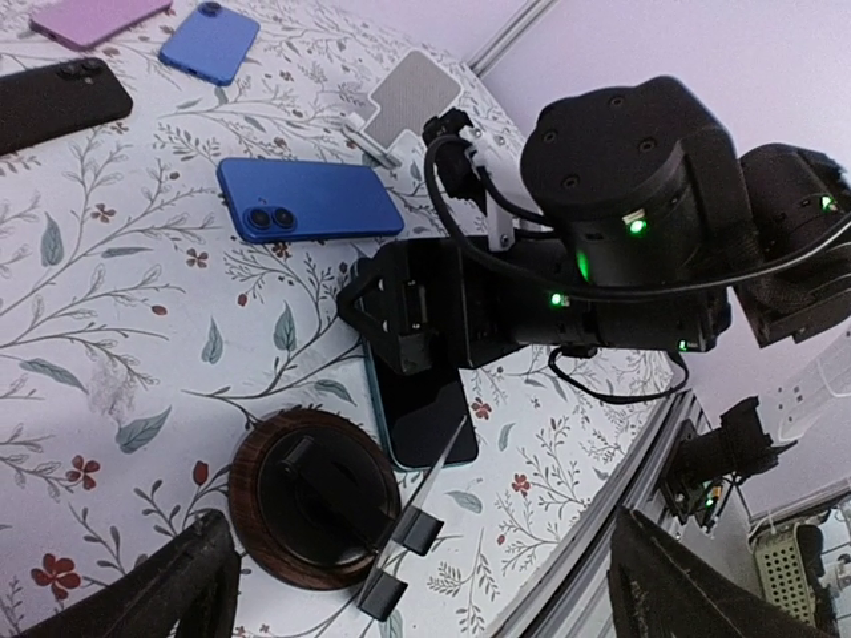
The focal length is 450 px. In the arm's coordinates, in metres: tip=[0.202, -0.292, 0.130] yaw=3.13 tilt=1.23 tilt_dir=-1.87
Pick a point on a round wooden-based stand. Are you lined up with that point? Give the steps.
Round wooden-based stand: at (297, 538)
Where the gripper would land if it went straight down: (249, 568)
Offset right in the picture ≈ 0.018 m
Offset up in the picture ≈ 0.016 m
Picture right, in the arm's axes = (cos(yaw), sin(yaw)) = (cos(3.13), sin(3.13)) = (-1.000, 0.012)
Picture up, in the arm's axes = (-sin(yaw), cos(yaw)) = (-0.012, -1.000)
Move = offset right × picture right + offset up × picture up = 0.018 × (-1.000, 0.012) + 0.016 × (-0.012, -1.000) = (-0.018, -0.016) m
Target = tip + move = (0.202, -0.292) + (-0.018, -0.016) = (0.184, -0.308) m
Length of the move = √((-0.018)² + (-0.016)²) = 0.024 m
Lined up (within 0.02 m)? 0.024 ≥ 0.02, so no
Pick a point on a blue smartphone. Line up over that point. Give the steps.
Blue smartphone: at (279, 200)
Where the gripper would land if it went straight down: (249, 568)
Offset right in the picture ≈ -0.031 m (as if seen from straight overhead; perspective puts the point's pixel right of the landing spot)
Offset up in the picture ≈ 0.222 m
Picture right, in the arm's axes = (cos(yaw), sin(yaw)) = (cos(3.13), sin(3.13)) = (-1.000, 0.012)
Picture up, in the arm's axes = (-sin(yaw), cos(yaw)) = (-0.012, -1.000)
Move = offset right × picture right + offset up × picture up = -0.031 × (-1.000, 0.012) + 0.222 × (-0.012, -1.000) = (0.028, -0.222) m
Target = tip + move = (0.202, -0.292) + (0.028, -0.222) = (0.230, -0.514) m
Length of the move = √(0.028² + (-0.222)²) = 0.224 m
Already lined up (within 0.02 m)? 0.224 ≥ 0.02, so no
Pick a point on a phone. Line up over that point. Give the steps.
Phone: at (208, 47)
Where the gripper would land if it went straight down: (249, 568)
Offset right in the picture ≈ -0.149 m
Offset up in the picture ≈ 0.367 m
Picture right, in the arm's axes = (cos(yaw), sin(yaw)) = (cos(3.13), sin(3.13)) = (-1.000, 0.012)
Picture up, in the arm's axes = (-sin(yaw), cos(yaw)) = (-0.012, -1.000)
Move = offset right × picture right + offset up × picture up = -0.149 × (-1.000, 0.012) + 0.367 × (-0.012, -1.000) = (0.145, -0.369) m
Target = tip + move = (0.202, -0.292) + (0.145, -0.369) = (0.347, -0.661) m
Length of the move = √(0.145² + (-0.369)²) = 0.396 m
Already lined up (within 0.02 m)? 0.396 ≥ 0.02, so no
